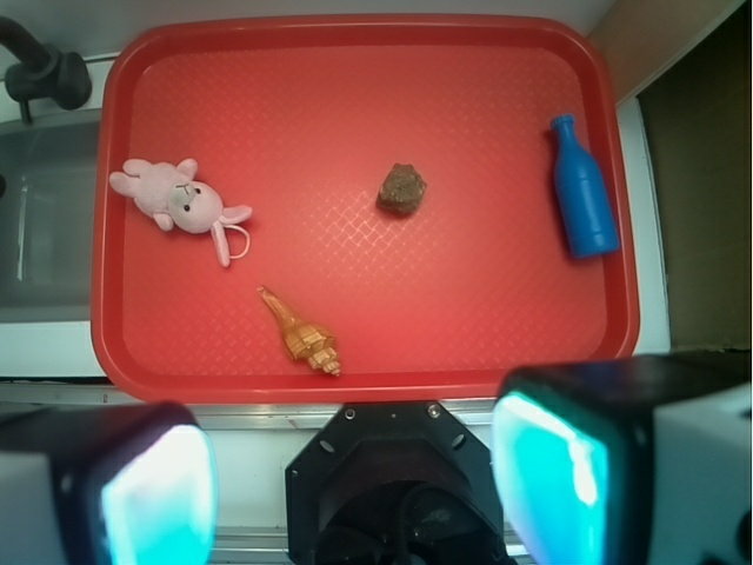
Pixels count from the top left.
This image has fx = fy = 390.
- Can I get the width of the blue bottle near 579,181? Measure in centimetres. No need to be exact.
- Roughly 3 cm
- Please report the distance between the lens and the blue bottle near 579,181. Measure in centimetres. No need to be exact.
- Roughly 28 cm
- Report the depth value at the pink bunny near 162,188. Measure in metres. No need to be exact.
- Roughly 0.27 m
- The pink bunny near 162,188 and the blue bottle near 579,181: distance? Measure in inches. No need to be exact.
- Roughly 12 in
